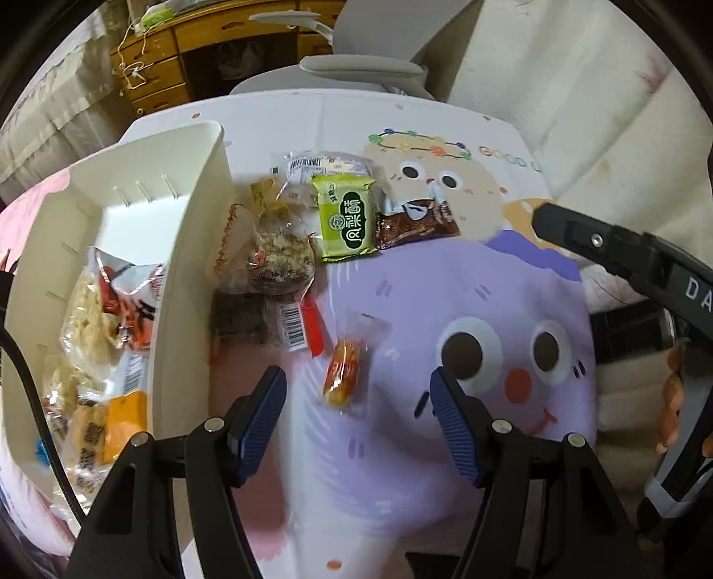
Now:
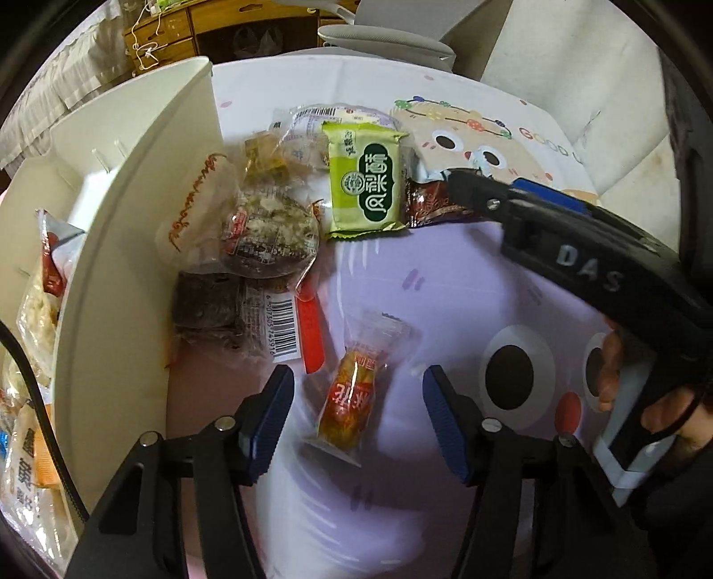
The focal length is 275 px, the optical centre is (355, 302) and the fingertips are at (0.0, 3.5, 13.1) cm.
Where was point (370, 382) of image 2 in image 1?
[355, 360]
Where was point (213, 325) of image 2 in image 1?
[246, 328]
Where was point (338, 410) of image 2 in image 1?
[335, 380]
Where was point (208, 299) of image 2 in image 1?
[240, 311]
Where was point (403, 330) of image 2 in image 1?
[376, 324]
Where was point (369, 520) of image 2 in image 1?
[363, 467]
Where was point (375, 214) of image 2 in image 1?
[354, 242]
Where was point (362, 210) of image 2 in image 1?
[344, 241]
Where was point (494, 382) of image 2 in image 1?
[449, 360]
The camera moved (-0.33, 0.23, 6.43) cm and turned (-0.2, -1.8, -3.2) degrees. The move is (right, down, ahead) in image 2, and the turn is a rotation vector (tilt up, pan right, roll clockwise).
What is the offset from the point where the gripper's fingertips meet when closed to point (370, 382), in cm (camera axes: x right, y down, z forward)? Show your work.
Match in image 1: (355, 360)
Lens distortion: small
Without the rotation = (355, 360) rotated by (0.2, 1.8, 3.2) degrees = (360, 359)
Disparity in y = 359 − 382 = -23 px
Pixels from centre = 359 − 302 = 57 px
Depth = (focal length × move down − pixels from centre × move ahead) ÷ disparity = (275 × 0.23 − 57 × 6.43) ÷ (-23) = (63.25 − 366.51) ÷ (-23) = -303.26 ÷ (-23) = 13.2 cm
Right of the camera ≈ 0.8 cm
Down from the camera ≈ 4.0 cm
From the fingertips = (right, down, depth) − fingertips = (0.8, 4.0, 13.2) − (0.0, 3.5, 13.1) = (0.8, 0.5, 0.1) cm
Is that point where the fingertips would close? yes
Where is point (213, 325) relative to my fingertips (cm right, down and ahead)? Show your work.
Match in image 1: (246, 328)
Lens distortion: too large to triangulate
Depth by eye ≈ 12.3 cm
Right of the camera ≈ -7.0 cm
Down from the camera ≈ 1.2 cm
From the fingertips = (right, down, depth) − fingertips = (-7.0, 1.2, 12.3) − (0.0, 3.5, 13.1) = (-7.0, -2.3, -0.8) cm
Is that point where the fingertips would close? no
